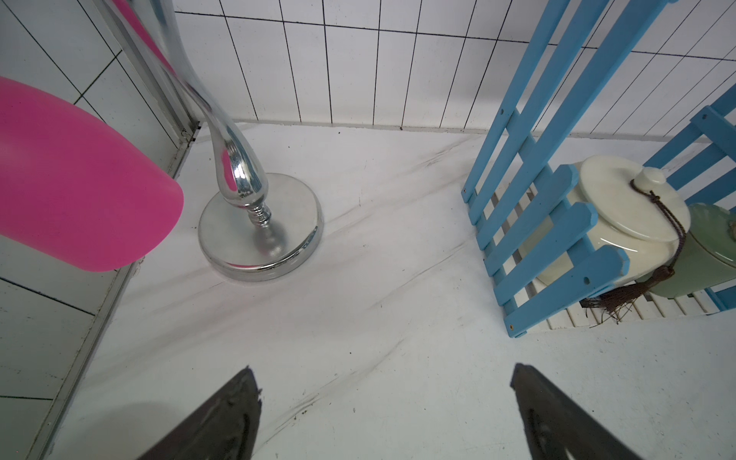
Q: How far is the spot at (434, 203) from me, looking through this camera?
A: 38.5 cm
Q: How distant is the spot at (111, 344) from the cream canister at (632, 223)?
A: 49.0 cm
Q: How far off is the cream canister at (632, 223) from whoever took this picture?
A: 21.7 cm
Q: How far from the camera would you say the spot at (111, 344) is?
A: 25.3 cm
Q: dist the spot at (639, 118) to the spot at (92, 55)?
A: 89.6 cm
Q: Depth reading at the spot at (295, 265)?
A: 30.6 cm
